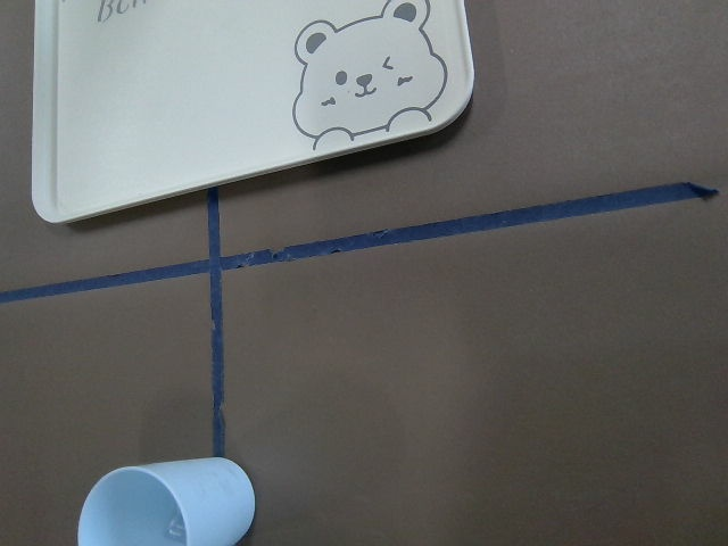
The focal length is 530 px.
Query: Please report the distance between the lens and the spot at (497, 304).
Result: 31.4 centimetres
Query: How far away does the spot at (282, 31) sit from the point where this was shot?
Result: 39.4 centimetres
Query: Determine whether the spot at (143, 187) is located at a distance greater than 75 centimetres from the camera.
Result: no
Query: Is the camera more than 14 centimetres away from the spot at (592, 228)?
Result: yes
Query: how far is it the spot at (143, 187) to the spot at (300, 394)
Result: 21.2 centimetres
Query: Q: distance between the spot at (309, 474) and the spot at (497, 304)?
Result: 16.3 centimetres
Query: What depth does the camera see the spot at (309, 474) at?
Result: 34.1 centimetres
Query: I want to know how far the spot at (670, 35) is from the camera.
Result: 30.0 centimetres
